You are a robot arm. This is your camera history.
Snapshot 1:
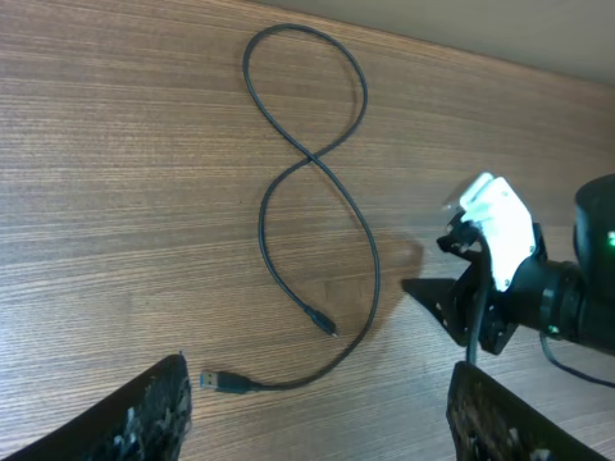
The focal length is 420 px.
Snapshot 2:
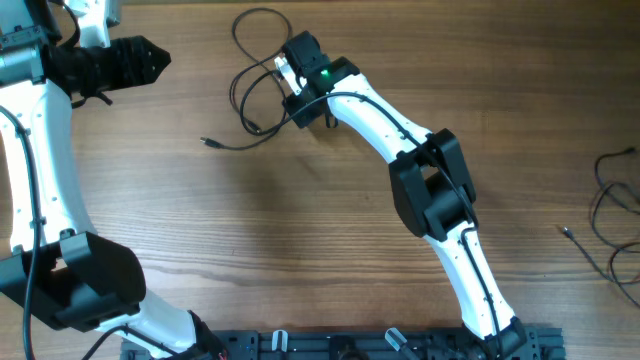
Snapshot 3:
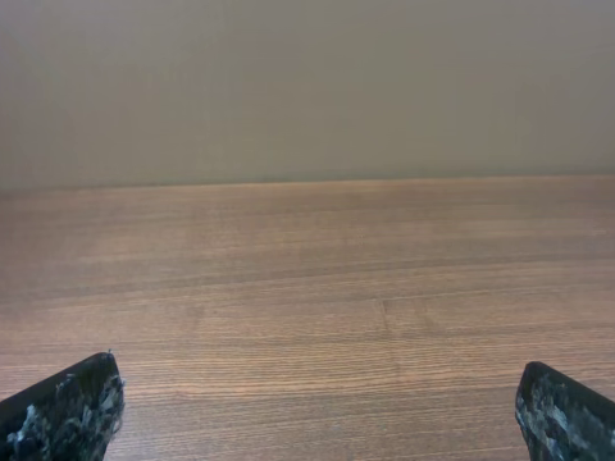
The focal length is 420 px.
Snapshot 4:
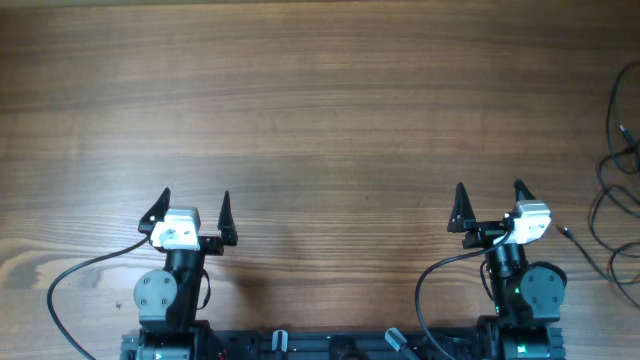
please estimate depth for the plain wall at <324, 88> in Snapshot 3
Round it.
57 cm
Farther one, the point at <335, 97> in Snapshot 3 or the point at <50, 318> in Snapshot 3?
The point at <335, 97> in Snapshot 3
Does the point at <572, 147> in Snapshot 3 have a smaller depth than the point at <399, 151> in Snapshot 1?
No
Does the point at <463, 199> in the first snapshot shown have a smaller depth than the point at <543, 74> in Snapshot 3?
Yes
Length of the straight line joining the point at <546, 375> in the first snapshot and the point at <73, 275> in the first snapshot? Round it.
50 cm
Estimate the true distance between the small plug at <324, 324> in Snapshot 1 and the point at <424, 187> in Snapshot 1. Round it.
19 cm
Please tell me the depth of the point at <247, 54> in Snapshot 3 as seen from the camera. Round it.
55 cm
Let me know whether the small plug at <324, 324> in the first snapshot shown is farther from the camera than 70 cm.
No
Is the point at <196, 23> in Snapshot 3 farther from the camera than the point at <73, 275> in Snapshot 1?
Yes
